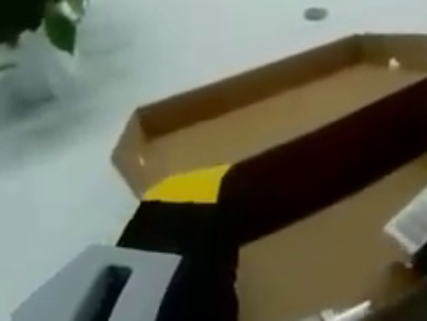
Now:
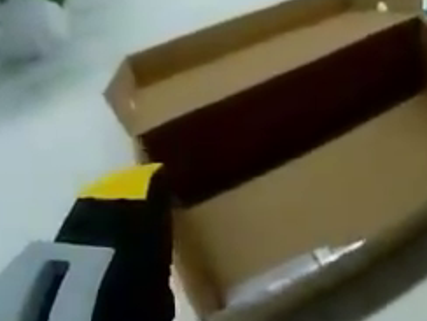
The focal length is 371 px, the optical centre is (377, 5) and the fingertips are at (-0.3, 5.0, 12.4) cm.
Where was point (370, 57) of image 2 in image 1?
[380, 119]
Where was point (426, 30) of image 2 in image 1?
out of view
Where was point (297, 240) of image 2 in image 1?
[305, 301]
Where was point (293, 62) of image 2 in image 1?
[302, 127]
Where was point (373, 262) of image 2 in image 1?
out of view
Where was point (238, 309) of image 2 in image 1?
out of view
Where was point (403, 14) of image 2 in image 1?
[415, 74]
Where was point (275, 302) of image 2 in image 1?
out of view
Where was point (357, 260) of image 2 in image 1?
out of view
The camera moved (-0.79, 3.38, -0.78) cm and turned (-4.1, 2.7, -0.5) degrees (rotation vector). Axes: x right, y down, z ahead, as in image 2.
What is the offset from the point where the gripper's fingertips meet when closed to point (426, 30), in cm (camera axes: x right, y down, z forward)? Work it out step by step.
In image 1: out of view, so can't triangulate
Depth by eye: about 36.7 cm
Right of the camera = (x - centre x) * depth / focal length = (426 - 377) * 36.7 / 371 = 4.8 cm
Down from the camera = (y - centre y) * depth / focal length = (30 - 5) * 36.7 / 371 = 2.5 cm
Offset = (right, down, depth) - fingertips = (4.8, 2.5, 36.7) - (-0.3, 5.0, 12.4) = (5.1, -2.5, 24.3) cm
Between the fingers? no
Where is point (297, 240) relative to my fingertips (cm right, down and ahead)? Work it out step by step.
In image 1: (305, 301)
Lens distortion: too large to triangulate
Depth by eye: about 25.3 cm
Right of the camera: about -6.5 cm
Down from the camera: about 19.1 cm
Offset = (right, down, depth) - fingertips = (-6.5, 19.1, 25.3) - (-0.3, 5.0, 12.4) = (-6.2, 14.1, 12.9) cm
Between the fingers? no
